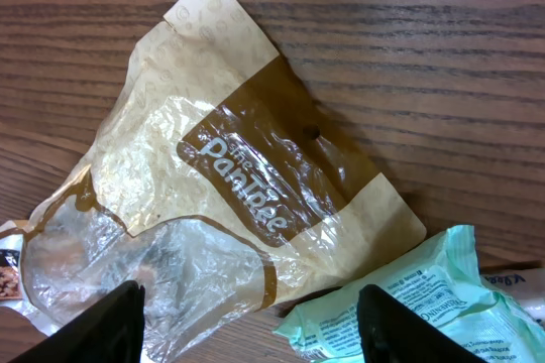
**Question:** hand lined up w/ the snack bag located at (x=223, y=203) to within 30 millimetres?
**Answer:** yep

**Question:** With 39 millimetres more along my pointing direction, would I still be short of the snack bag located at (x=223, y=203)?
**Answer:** yep

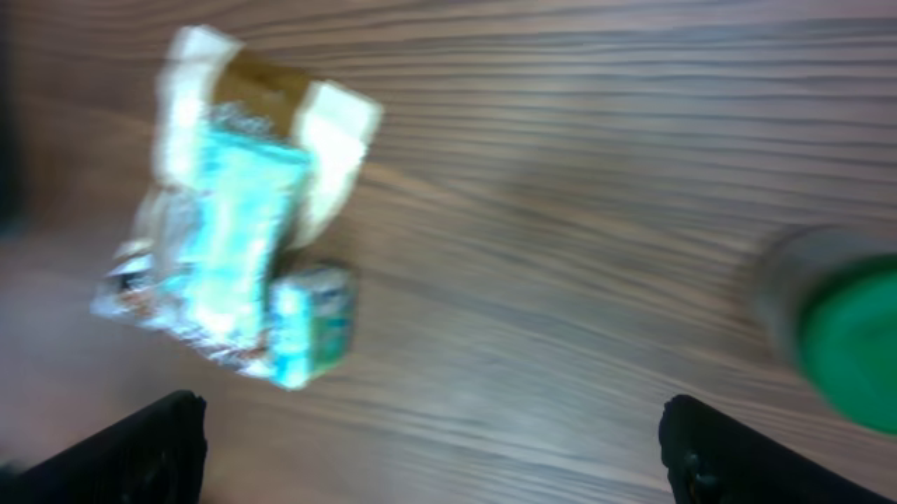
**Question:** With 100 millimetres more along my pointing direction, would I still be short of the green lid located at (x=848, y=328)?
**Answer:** nope

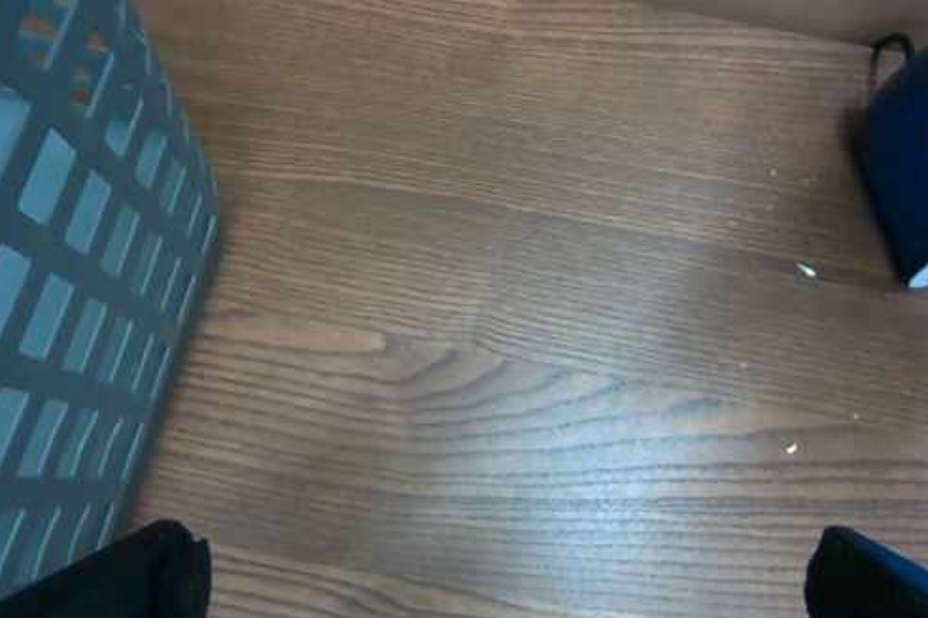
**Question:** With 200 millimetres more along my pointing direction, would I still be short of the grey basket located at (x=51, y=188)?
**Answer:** nope

